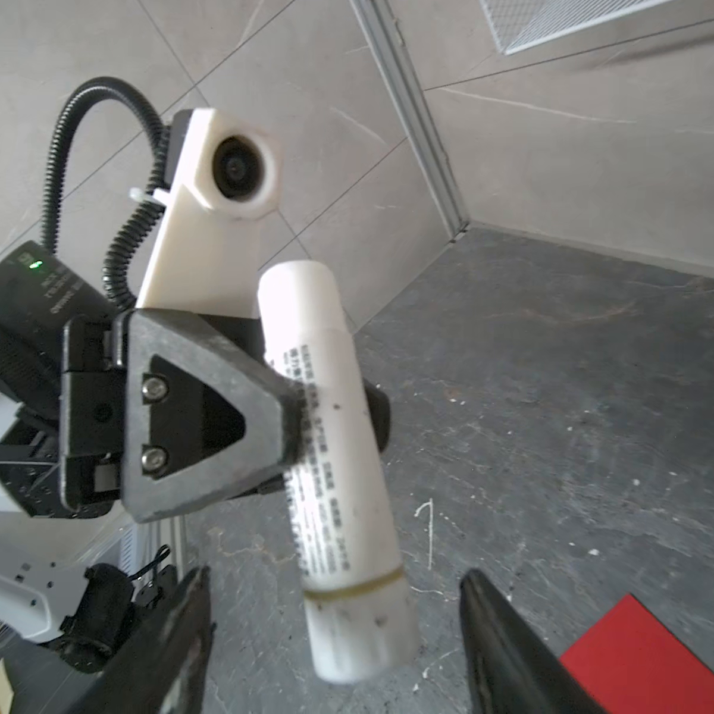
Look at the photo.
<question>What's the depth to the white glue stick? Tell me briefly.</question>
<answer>92 mm.</answer>
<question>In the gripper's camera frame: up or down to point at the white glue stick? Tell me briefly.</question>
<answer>Up, in the camera frame.</answer>
